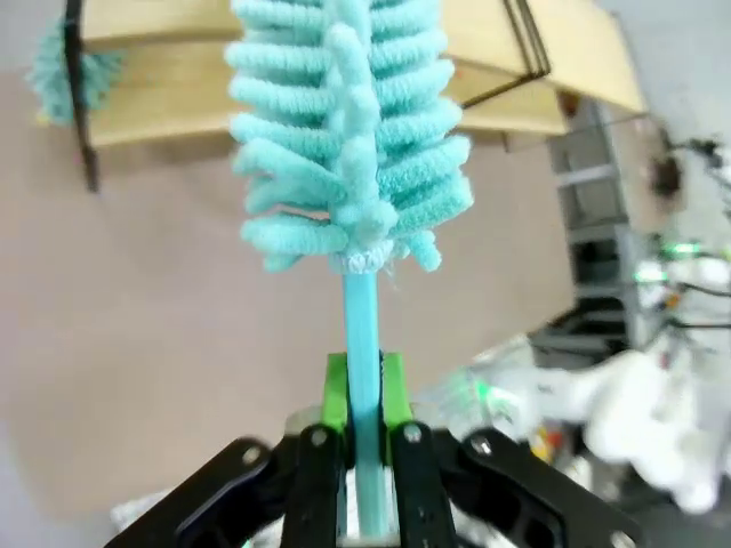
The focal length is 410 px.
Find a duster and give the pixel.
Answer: (348, 137)
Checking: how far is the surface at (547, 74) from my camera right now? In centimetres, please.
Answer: 36.2 cm
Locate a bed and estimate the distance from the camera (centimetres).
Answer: No bed in view, so I can't say.
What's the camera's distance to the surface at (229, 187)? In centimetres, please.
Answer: 53.5 cm
